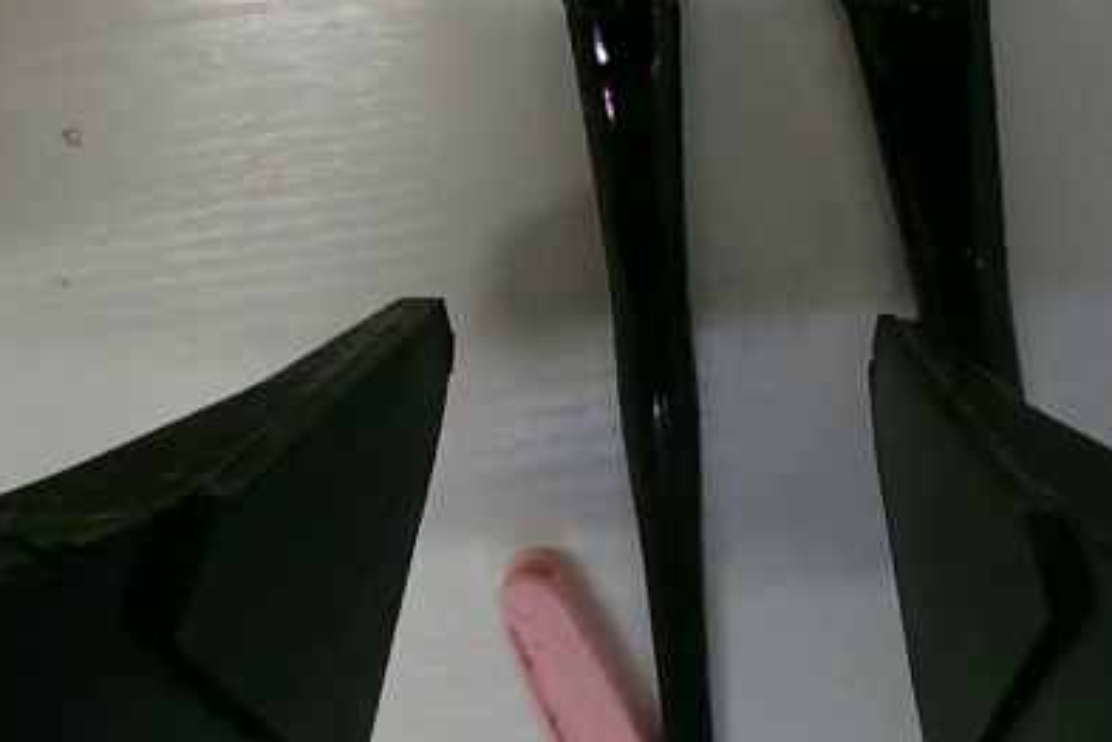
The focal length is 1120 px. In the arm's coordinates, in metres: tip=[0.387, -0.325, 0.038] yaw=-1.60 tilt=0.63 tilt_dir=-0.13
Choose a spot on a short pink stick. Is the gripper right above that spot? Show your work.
Short pink stick: at (578, 715)
Going straight down, the gripper lands at: (648, 310)
Error right in the image ~ -0.013 m
Error up in the image ~ -0.075 m
Image right, in the arm's axes = (cos(yaw), sin(yaw)) = (cos(-1.60), sin(-1.60)) = (-0.029, -1.000)
Image up, in the arm's axes = (-sin(yaw), cos(yaw)) = (1.000, -0.029)
Move = error right * image right + error up * image up = -0.013 * (-0.029, -1.000) + (-0.075) * (1.000, -0.029) = (-0.075, 0.015) m
New position = tip + move = (0.387, -0.325) + (-0.075, 0.015) = (0.312, -0.310) m
Length of the move = sqrt((-0.075)**2 + 0.015**2) = 0.076 m
Lined up (within 0.02 m)? 0.076 >= 0.02, so no
